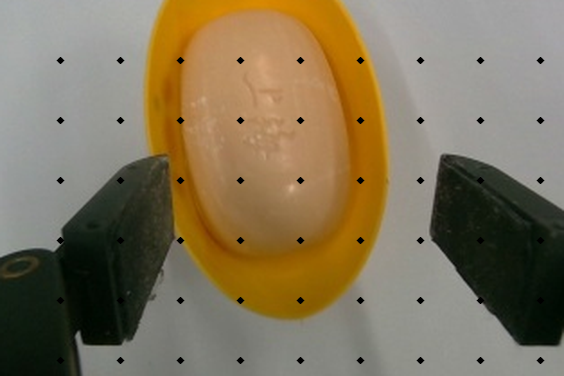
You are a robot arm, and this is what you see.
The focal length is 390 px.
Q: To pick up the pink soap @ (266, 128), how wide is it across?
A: 5.6cm
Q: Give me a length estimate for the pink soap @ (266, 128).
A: 9.0cm
